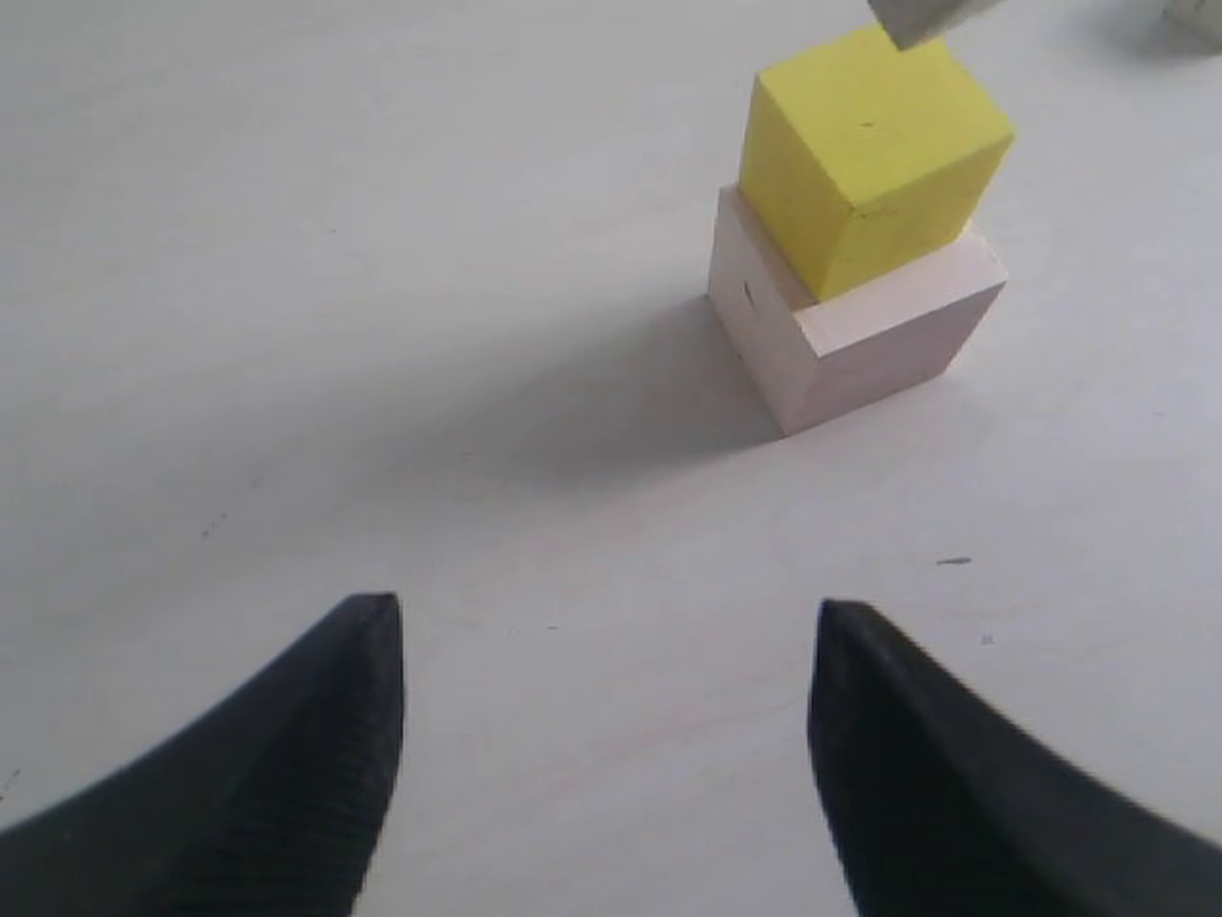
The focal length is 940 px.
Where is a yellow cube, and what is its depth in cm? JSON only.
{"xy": [875, 144], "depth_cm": 29.3}
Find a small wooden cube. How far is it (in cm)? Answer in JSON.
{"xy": [821, 362], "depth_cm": 33.8}
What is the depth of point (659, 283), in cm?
43.6
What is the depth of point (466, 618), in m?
0.375
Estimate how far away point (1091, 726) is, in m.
0.353
